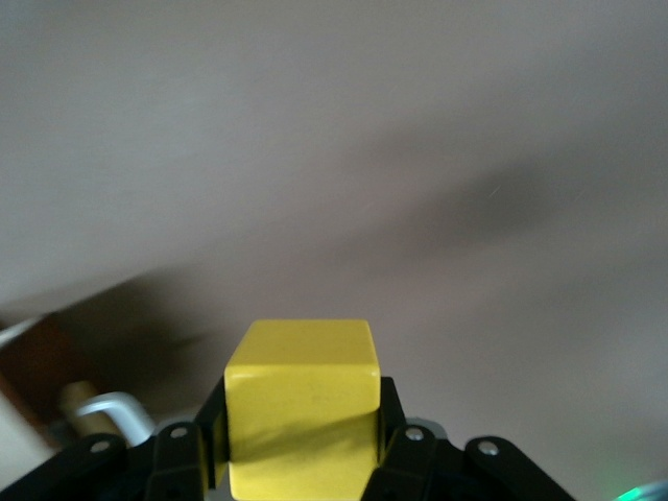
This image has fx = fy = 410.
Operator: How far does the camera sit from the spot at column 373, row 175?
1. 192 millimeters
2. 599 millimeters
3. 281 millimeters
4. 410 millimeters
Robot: 4. 410 millimeters
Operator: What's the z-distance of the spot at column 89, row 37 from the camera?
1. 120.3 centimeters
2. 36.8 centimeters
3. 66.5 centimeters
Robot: 2. 36.8 centimeters
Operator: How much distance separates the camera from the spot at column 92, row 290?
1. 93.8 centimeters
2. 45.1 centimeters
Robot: 2. 45.1 centimeters
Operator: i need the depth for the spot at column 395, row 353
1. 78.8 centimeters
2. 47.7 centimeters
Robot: 2. 47.7 centimeters
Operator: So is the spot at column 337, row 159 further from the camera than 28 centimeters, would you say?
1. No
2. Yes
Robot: 2. Yes
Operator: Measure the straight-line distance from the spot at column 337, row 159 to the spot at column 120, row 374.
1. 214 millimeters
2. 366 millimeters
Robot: 2. 366 millimeters
